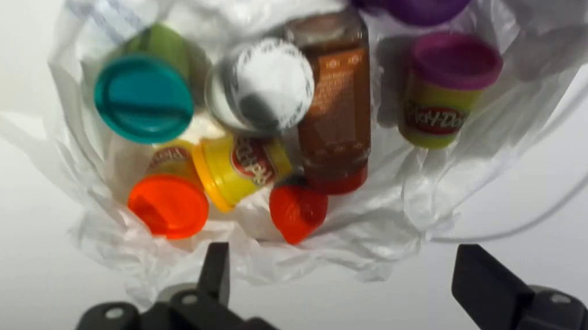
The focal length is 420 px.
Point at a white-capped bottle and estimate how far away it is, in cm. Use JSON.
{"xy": [270, 85], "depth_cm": 19.0}
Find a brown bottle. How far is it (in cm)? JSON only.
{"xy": [335, 112], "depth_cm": 23.2}
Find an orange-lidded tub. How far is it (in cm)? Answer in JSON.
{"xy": [170, 205], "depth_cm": 27.0}
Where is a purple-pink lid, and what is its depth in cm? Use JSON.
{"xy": [454, 63], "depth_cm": 23.4}
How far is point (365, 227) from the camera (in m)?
0.344
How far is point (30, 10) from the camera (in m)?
0.241
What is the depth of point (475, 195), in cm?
34.5
